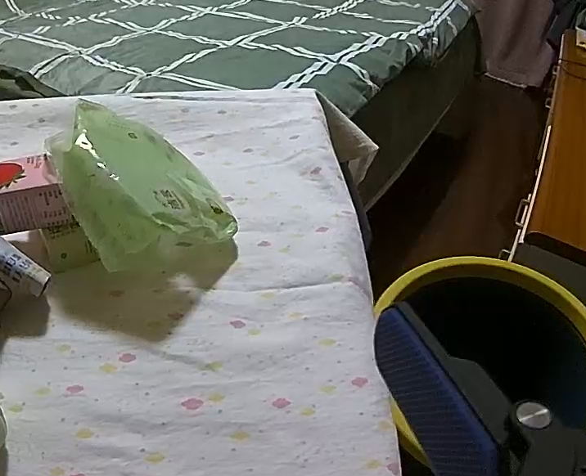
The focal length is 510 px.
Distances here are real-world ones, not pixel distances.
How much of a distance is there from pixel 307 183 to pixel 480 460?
407 millimetres

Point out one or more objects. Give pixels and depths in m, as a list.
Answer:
- yellow-rimmed bin (510, 280): 0.473 m
- green plastic bag (146, 198): 0.320 m
- table (170, 410): 0.279 m

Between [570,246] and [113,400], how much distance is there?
2.319 ft

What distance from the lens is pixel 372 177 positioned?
1.359 m

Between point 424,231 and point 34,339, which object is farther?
point 424,231

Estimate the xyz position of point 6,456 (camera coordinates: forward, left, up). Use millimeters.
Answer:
(234, 153, -133)

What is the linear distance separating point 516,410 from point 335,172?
16.47 inches

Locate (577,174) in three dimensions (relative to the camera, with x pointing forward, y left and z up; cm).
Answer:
(88.9, -58.0, 10.0)

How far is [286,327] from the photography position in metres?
0.339

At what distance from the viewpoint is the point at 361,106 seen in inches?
44.61

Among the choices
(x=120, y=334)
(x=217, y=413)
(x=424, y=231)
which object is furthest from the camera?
(x=424, y=231)

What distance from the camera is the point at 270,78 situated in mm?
1107

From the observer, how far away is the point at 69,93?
1150 millimetres

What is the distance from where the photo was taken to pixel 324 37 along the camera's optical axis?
1.370 meters

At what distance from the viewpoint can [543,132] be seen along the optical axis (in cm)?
239.7

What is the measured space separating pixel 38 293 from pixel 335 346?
205mm

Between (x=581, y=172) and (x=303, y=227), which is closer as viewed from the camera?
(x=303, y=227)

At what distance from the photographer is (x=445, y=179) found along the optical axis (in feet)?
6.673
